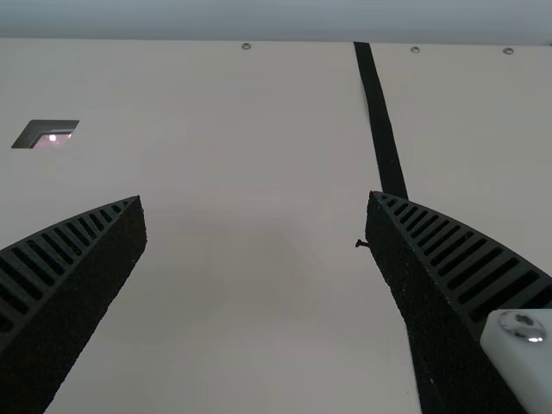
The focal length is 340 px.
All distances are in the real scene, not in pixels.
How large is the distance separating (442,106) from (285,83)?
0.663ft

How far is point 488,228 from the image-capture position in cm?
31.3

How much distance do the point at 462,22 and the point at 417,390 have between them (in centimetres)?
56.4

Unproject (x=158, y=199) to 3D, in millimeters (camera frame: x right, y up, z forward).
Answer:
(-117, 7, 335)

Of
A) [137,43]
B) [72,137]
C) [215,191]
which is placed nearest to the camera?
[215,191]

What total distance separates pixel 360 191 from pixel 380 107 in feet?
0.473

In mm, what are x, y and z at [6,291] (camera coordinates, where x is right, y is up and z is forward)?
(-58, -18, 72)

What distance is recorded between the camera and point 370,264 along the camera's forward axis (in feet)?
0.958

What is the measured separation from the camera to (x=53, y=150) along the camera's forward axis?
1.240ft

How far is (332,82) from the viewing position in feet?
1.494

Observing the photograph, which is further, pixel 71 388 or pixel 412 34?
pixel 412 34

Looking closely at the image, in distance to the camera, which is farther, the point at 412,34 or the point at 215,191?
the point at 412,34

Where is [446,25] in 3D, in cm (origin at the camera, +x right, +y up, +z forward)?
(27.7, 29.6, 54.7)

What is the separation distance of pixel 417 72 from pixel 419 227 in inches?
17.63

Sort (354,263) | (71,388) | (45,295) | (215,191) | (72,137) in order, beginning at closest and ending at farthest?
(45,295) → (71,388) → (354,263) → (215,191) → (72,137)

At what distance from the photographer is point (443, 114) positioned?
1.361ft

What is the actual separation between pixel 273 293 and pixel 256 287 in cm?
1.5

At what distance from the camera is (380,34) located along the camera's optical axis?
56.0 cm

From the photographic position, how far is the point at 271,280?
28.3cm

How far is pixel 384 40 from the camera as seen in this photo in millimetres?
566

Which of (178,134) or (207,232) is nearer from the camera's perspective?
(207,232)

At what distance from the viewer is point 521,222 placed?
318 millimetres

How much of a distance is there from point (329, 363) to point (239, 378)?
65mm
